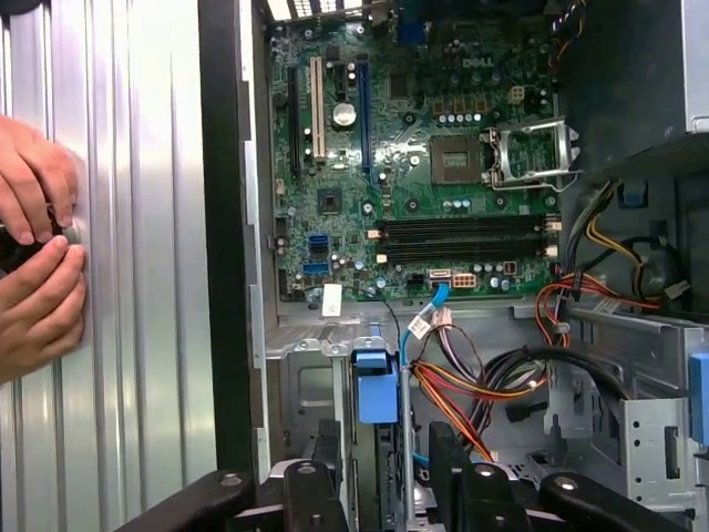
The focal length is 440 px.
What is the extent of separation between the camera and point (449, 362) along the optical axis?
1.260 feet

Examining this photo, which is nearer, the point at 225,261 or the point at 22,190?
the point at 225,261

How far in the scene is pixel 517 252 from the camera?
1.224ft

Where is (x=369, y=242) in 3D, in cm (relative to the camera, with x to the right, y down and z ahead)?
(1.3, -2.6, 38.0)

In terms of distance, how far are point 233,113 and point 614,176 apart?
0.986 feet

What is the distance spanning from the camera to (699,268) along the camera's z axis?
14.03 inches

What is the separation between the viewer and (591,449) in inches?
13.29

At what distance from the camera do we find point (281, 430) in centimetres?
38.6

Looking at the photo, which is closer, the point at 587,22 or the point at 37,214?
the point at 587,22

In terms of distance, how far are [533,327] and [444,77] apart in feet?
0.764

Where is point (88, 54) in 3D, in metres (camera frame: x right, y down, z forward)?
(-0.249, -0.202, 0.404)

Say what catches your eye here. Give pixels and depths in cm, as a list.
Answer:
- ribbed desk [133,367]: 40.4 cm

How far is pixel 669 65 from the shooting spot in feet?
0.806

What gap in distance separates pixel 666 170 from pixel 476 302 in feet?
0.586

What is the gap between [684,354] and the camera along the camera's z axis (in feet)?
0.765

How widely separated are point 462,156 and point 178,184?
25.7cm

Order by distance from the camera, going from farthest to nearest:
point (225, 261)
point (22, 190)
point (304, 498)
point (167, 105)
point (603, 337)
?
point (167, 105)
point (22, 190)
point (603, 337)
point (225, 261)
point (304, 498)

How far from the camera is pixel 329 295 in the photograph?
32.5 centimetres
